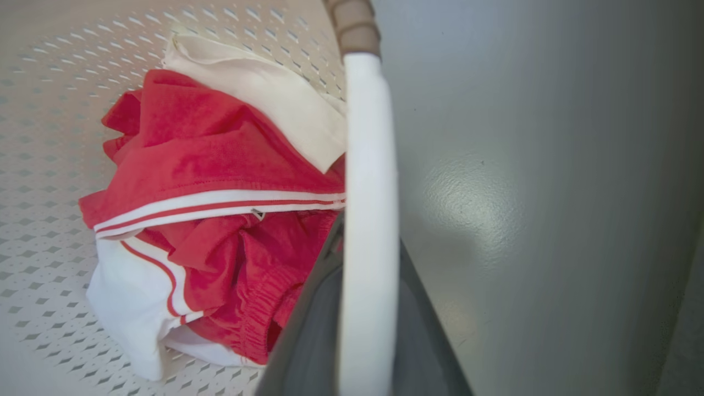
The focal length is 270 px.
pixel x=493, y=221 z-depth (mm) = 182
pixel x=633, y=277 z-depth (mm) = 171
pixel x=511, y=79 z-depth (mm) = 179
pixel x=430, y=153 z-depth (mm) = 191
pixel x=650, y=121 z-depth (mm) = 158
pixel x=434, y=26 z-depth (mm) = 192
